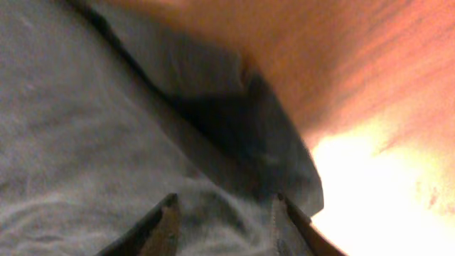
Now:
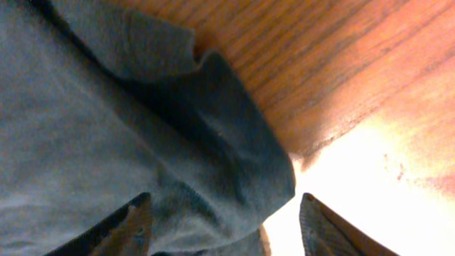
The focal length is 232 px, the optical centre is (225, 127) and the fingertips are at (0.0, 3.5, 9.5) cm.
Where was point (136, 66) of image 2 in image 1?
[182, 83]
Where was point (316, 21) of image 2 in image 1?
[355, 46]
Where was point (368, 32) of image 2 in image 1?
[408, 59]
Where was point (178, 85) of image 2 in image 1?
[219, 101]
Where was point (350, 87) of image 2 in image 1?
[386, 110]
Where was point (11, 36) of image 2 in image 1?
[72, 53]
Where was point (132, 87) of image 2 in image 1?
[175, 101]
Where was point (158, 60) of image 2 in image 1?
[204, 79]
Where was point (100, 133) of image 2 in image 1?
[138, 141]
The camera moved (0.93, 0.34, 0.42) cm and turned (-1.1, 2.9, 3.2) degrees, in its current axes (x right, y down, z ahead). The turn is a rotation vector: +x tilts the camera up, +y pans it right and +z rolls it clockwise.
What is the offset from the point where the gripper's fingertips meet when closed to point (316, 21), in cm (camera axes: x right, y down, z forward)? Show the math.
In image 1: (355, 46)
Lens distortion: small
Without the rotation = (355, 46) rotated by (1.1, -2.9, -3.2) degrees = (336, 36)
Parallax in x = 336 - 316 = 20 px
Pixels from centre = 336 - 225 = 111 px
Depth = (focal length * move right - pixels from centre * move ahead) / parallax = (232 * 0.93 - 111 * 0.42) / 20 = (215.76 - 46.62) / 20 = 169.14 / 20 = 8.5 cm
Right of the camera = (x - centre x) * depth / focal length = (316 - 225) * 8.5 / 232 = 3.3 cm
Down from the camera = (y - centre y) * depth / focal length = (21 - 127) * 8.5 / 232 = -3.9 cm
Offset = (right, down, depth) - fingertips = (3.3, -3.9, 8.5) - (0.0, 3.5, 9.5) = (3.3, -7.4, -1.0) cm
Between the fingers? no
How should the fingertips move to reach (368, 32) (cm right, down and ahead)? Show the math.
In image 1: (408, 59)
Lens distortion: small
Without the rotation = (408, 59) rotated by (1.1, -2.9, -3.2) degrees = (387, 47)
Parallax in x = 387 - 368 = 19 px
Pixels from centre = 387 - 225 = 162 px
Depth = (focal length * move right - pixels from centre * move ahead) / parallax = (232 * 0.93 - 162 * 0.42) / 19 = (215.76 - 68.04) / 19 = 147.72 / 19 = 7.8 cm
Right of the camera = (x - centre x) * depth / focal length = (368 - 225) * 7.8 / 232 = 4.8 cm
Down from the camera = (y - centre y) * depth / focal length = (32 - 127) * 7.8 / 232 = -3.2 cm
Offset = (right, down, depth) - fingertips = (4.8, -3.2, 7.8) - (0.0, 3.5, 9.5) = (4.8, -6.7, -1.7) cm
Between the fingers? no
